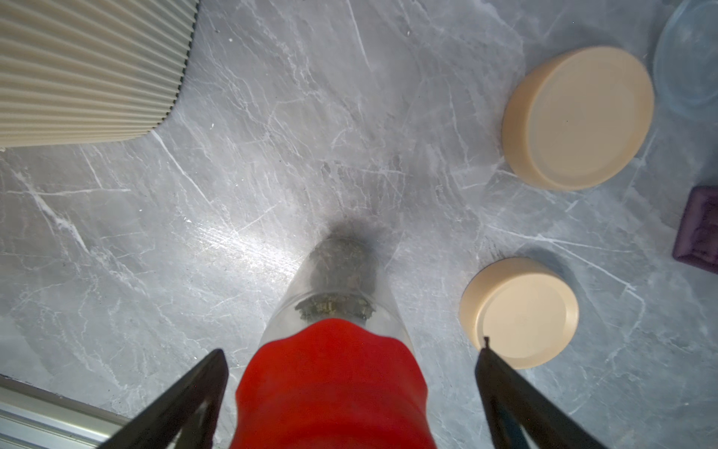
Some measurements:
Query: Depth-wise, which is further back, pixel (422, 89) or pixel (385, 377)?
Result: pixel (422, 89)
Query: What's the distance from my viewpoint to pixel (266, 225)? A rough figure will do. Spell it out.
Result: eight inches
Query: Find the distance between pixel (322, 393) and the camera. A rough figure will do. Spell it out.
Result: three inches
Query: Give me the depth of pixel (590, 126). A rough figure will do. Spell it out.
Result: six inches
